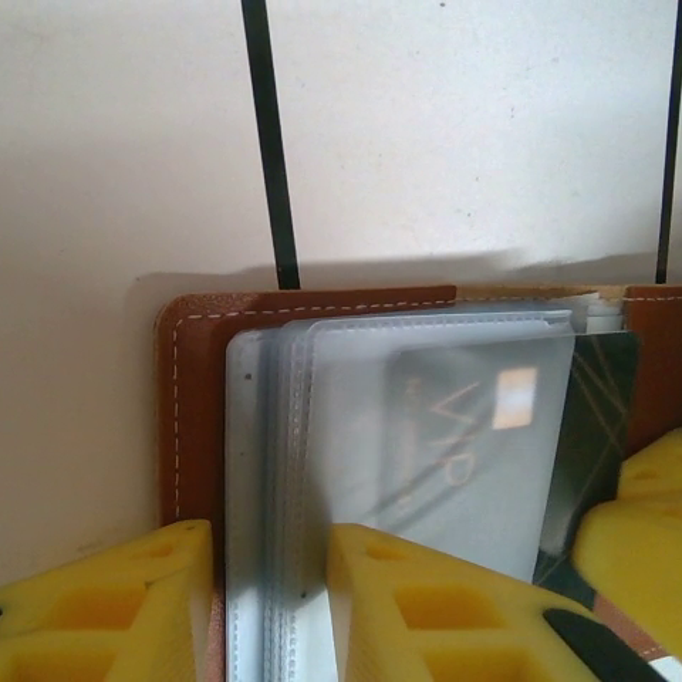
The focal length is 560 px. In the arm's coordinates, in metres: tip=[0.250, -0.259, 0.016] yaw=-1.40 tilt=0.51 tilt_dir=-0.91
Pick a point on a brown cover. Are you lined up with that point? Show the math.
Brown cover: at (672, 318)
Spot straight below the gripper: (270, 549)
Offset right in the picture ≈ 0.102 m
Offset up in the picture ≈ 0.031 m
Picture right, in the arm's axes = (cos(yaw), sin(yaw)) = (cos(-1.40), sin(-1.40)) = (0.170, -0.985)
Picture up, in the arm's axes = (-sin(yaw), cos(yaw)) = (0.985, 0.170)
Move = offset right * picture right + offset up * picture up = 0.102 * (0.170, -0.985) + 0.031 * (0.985, 0.170) = (0.048, -0.095) m
Target = tip + move = (0.250, -0.259) + (0.048, -0.095) = (0.298, -0.354) m
Length of the move = sqrt(0.048^2 + (-0.095)^2) = 0.106 m
Lined up (within 0.02 m)? 0.106 >= 0.02, so no
